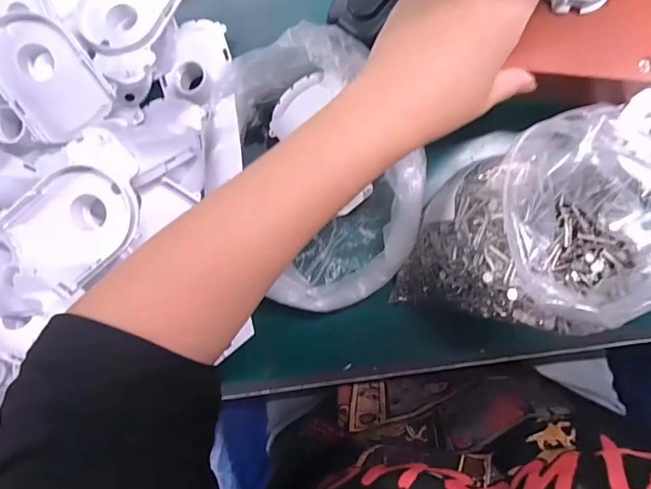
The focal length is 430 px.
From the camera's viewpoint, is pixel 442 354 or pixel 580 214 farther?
pixel 442 354

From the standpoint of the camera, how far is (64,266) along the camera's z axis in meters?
0.27

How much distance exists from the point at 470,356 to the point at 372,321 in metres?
0.08

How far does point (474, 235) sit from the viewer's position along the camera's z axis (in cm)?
24.2

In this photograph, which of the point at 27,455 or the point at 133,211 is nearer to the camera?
the point at 27,455

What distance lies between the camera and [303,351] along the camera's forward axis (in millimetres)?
348

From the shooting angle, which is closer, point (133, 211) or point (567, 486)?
point (567, 486)

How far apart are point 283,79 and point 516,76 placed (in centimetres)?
17.1

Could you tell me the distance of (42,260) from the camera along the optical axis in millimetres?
268

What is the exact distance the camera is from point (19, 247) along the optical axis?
0.28m

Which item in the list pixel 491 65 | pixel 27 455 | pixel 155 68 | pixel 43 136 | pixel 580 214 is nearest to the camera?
pixel 27 455

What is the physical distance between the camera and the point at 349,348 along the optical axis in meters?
0.34

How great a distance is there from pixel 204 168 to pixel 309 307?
13.8cm

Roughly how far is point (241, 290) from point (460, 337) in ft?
0.64

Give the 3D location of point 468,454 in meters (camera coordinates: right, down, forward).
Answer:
(0.085, 0.125, 0.261)

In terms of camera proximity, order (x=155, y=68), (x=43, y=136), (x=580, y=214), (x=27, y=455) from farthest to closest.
(x=155, y=68), (x=43, y=136), (x=580, y=214), (x=27, y=455)

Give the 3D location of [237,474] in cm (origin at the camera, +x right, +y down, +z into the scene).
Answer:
(-10.8, 28.0, 52.1)

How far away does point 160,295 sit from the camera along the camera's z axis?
0.637ft

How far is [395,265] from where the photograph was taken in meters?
0.32

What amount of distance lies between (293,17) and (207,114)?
0.14 meters

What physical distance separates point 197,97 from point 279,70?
69 mm

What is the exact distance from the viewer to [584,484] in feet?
0.63

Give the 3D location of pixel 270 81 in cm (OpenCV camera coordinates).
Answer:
(-4.4, -13.0, 34.1)
